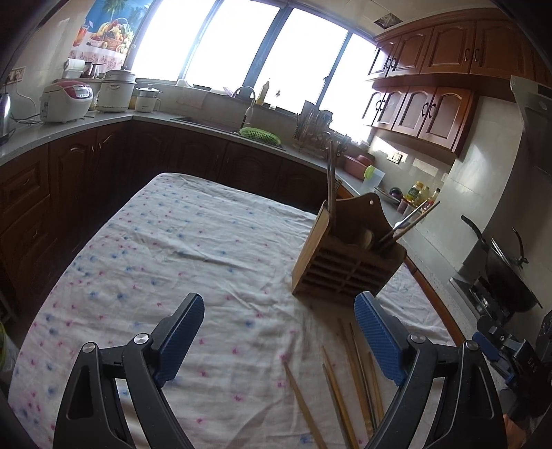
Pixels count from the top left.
Tell me how far it is between the wooden holder seen at <345, 256> and point <217, 83>. I need it in metres. Round it. roughly 2.0 m
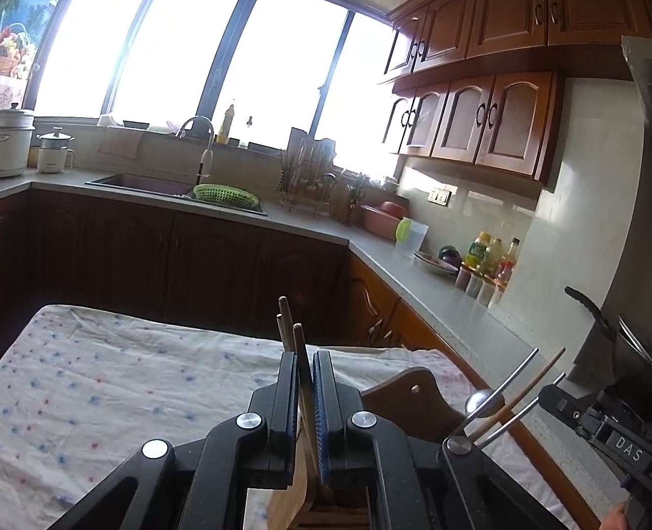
Tell me how far it is between point <407, 254> and the slatted wooden utensil holder seen at <321, 524>. I need it in metres. Round it. roughly 1.3 m
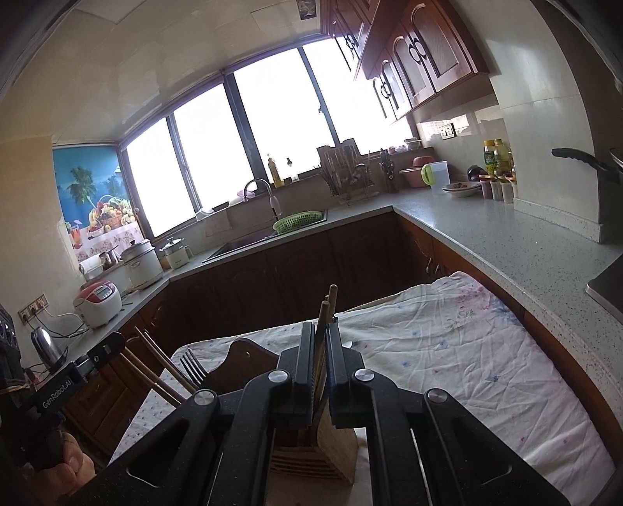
Tell me how far it is between point <351, 70> and point <286, 188>. I need it in metres. Round it. roughly 1.0 m
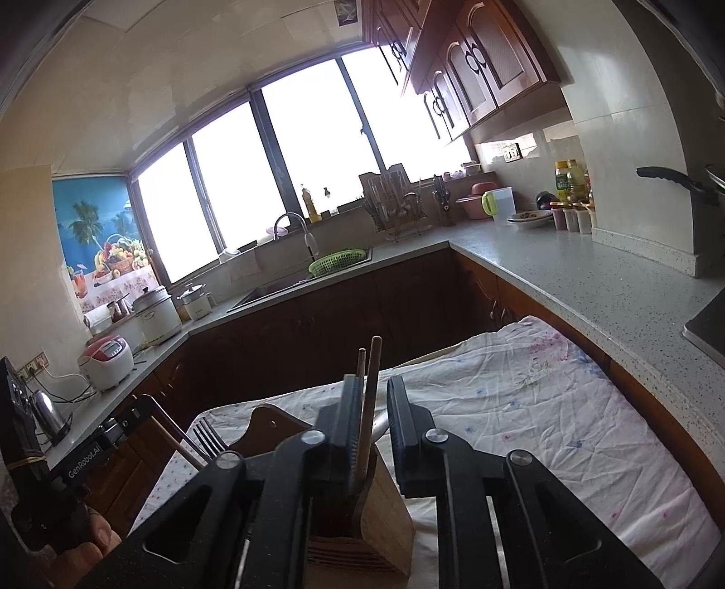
Tell me how far it is between the fork seen at <206, 437> and point <302, 260>. I need it in metres. Round it. roughly 1.6 m
